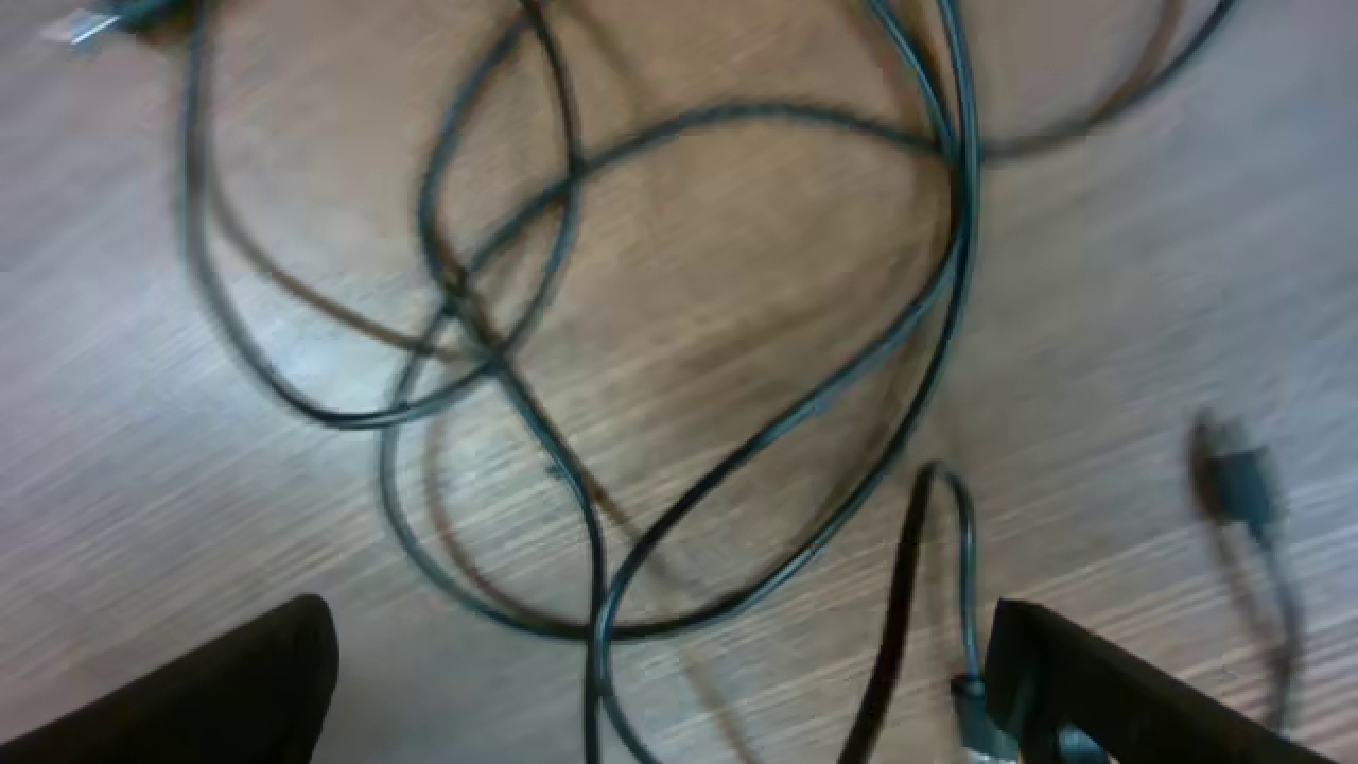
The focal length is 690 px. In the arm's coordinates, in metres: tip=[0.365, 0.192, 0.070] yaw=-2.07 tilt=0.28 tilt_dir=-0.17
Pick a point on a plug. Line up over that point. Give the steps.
Plug: pixel (1235, 478)
Where the gripper would land: (702, 465)
Gap right in the picture ≈ 0.127 m
Gap up in the picture ≈ 0.002 m
Picture right, in the arm's axes = (cos(yaw), sin(yaw)) = (cos(-2.07), sin(-2.07)) = (-0.479, -0.878)
Picture up, in the arm's axes = (-sin(yaw), cos(yaw)) = (0.878, -0.479)
Move = gap right × picture right + gap up × picture up = 0.127 × (-0.479, -0.878) + 0.002 × (0.878, -0.479) = (-0.059, -0.112) m
New position = tip + move = (0.365, 0.192) + (-0.059, -0.112) = (0.306, 0.080) m
Distance to move = √((-0.059)² + (-0.112)²) = 0.127 m
Lined up before moving (within 0.02 m)? 0.127 ≥ 0.02, so no
